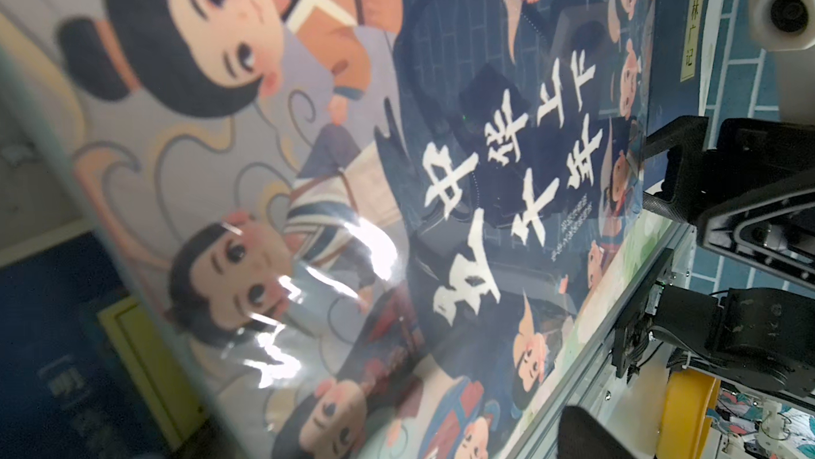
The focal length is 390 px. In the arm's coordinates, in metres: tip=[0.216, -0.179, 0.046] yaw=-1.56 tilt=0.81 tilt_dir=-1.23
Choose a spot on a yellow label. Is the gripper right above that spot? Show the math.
Yellow label: pixel (694, 7)
Spot straight below the gripper: (364, 404)
Error right in the picture ~ 0.380 m
Error up in the picture ~ 0.147 m
Picture right, in the arm's axes = (cos(yaw), sin(yaw)) = (cos(-1.56), sin(-1.56)) = (0.011, -1.000)
Picture up, in the arm's axes = (-sin(yaw), cos(yaw)) = (1.000, 0.011)
Move = error right * picture right + error up * picture up = 0.380 * (0.011, -1.000) + 0.147 * (1.000, 0.011) = (0.151, -0.378) m
New position = tip + move = (0.216, -0.179) + (0.151, -0.378) = (0.367, -0.557) m
Length of the move = sqrt(0.151**2 + (-0.378)**2) = 0.407 m
Lined up (within 0.02 m)? 0.407 >= 0.02, so no
